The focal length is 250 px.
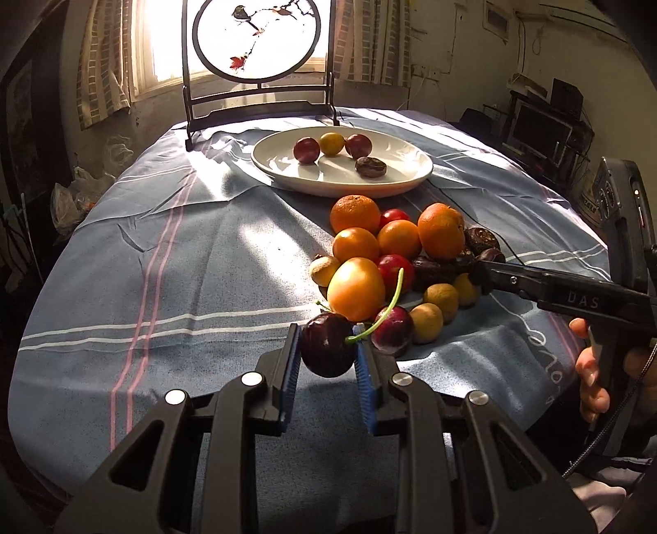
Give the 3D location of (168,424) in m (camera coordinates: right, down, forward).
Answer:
(-0.044, 0.044, 0.051)

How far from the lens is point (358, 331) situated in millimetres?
113

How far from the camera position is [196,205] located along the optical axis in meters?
0.270

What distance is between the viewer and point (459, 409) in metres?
0.064

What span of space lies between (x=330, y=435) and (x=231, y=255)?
0.167 metres

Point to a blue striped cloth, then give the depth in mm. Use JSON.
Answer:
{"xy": [164, 267], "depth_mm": 196}

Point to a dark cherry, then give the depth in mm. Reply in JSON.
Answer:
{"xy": [328, 349], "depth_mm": 102}

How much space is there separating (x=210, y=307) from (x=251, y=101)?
125.7 cm

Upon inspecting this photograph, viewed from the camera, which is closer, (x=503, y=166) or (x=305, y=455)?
(x=305, y=455)

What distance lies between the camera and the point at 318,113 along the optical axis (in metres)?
0.551

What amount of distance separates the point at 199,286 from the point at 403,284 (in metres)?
0.156

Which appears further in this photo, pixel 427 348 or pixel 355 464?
pixel 427 348

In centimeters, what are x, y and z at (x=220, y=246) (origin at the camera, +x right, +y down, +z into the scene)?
(-9.8, -2.2, 22.0)

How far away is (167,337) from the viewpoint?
0.148m

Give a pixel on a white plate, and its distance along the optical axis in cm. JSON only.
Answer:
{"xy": [340, 185], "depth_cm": 24.0}

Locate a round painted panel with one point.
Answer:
[257,39]

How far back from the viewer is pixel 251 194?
0.272 metres

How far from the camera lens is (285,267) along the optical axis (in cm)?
20.4

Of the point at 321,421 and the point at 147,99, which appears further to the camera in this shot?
the point at 147,99

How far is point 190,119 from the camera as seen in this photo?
0.442 meters

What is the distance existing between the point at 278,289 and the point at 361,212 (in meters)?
0.095
